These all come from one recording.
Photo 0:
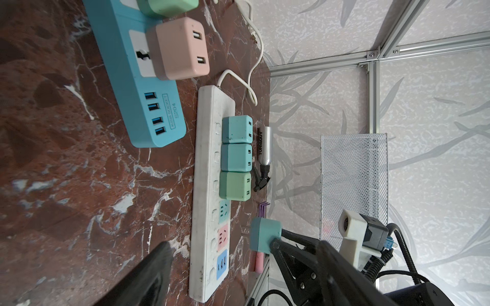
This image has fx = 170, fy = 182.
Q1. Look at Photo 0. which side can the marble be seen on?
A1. left

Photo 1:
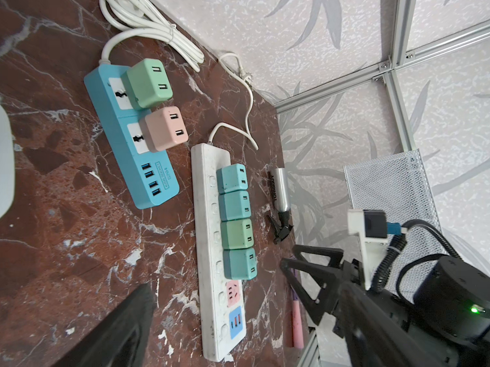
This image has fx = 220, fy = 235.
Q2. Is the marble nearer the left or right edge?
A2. left

